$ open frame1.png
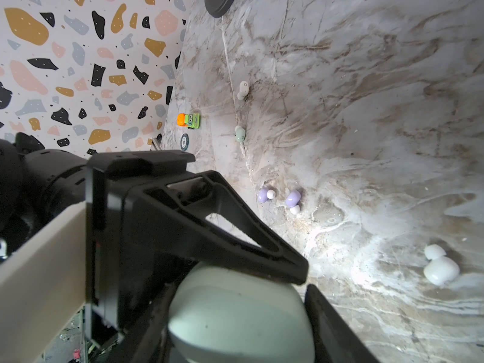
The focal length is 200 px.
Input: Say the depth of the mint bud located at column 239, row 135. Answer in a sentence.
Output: The depth is 32.9 cm.
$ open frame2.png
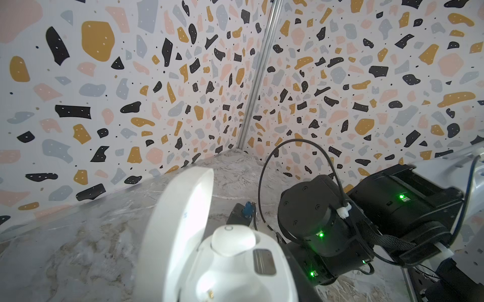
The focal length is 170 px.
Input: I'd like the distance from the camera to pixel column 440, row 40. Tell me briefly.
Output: Roughly 53.0 cm.
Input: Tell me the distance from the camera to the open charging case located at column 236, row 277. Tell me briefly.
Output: Around 6.5 cm.
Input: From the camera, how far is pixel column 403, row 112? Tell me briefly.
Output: 59.9 cm or so.
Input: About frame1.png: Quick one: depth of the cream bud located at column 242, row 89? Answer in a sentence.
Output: It's about 32.5 cm away.
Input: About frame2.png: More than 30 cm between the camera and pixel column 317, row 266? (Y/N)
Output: N
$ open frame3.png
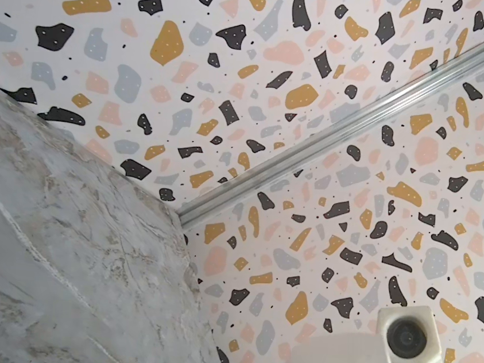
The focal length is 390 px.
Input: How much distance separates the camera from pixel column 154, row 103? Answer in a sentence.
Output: It's about 67.2 cm away.
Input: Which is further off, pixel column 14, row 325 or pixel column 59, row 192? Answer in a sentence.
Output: Pixel column 59, row 192 is deeper.
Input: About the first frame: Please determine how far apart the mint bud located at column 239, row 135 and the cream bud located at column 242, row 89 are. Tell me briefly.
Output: 6.8 cm or so.
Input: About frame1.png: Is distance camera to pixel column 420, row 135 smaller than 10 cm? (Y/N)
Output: N
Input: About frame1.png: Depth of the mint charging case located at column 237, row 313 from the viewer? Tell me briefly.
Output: Approximately 7.6 cm.
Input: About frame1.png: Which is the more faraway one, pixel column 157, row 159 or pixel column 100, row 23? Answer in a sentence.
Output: Pixel column 100, row 23 is the farther one.
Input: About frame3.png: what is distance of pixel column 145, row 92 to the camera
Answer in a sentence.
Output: The camera is 65.1 cm from pixel column 145, row 92.
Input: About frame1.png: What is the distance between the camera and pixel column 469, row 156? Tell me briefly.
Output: Approximately 15.1 cm.
